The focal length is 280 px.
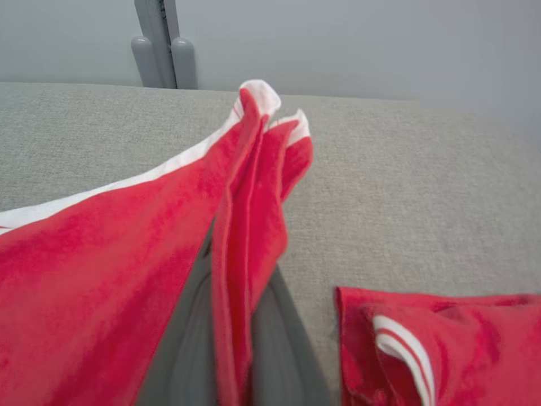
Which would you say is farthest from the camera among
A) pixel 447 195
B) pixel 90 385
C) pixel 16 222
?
pixel 447 195

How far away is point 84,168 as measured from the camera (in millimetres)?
190

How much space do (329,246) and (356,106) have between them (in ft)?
0.518

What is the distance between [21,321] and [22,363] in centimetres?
1.9

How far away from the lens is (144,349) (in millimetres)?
123

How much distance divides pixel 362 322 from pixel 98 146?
0.220 metres

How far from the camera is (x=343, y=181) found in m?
0.220

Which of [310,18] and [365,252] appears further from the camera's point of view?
[310,18]

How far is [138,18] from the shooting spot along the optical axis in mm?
418

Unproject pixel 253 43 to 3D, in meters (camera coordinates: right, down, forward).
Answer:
(-0.029, -0.277, 0.473)

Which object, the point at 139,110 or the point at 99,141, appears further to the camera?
the point at 139,110

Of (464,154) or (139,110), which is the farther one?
(464,154)

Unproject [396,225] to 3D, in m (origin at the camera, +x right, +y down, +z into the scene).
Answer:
(0.090, 0.016, 0.209)

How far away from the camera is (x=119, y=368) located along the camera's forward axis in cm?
11.9

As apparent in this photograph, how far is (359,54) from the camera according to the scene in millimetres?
500

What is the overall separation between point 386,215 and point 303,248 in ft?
0.231

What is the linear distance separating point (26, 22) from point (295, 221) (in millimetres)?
570

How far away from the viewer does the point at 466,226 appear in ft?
0.722

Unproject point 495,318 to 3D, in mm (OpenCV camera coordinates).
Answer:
(117, 61, 153)

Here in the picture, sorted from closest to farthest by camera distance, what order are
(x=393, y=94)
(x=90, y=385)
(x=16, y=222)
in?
(x=90, y=385) < (x=16, y=222) < (x=393, y=94)

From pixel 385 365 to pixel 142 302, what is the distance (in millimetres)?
118

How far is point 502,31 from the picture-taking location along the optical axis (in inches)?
18.54

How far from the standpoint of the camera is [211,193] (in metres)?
0.170
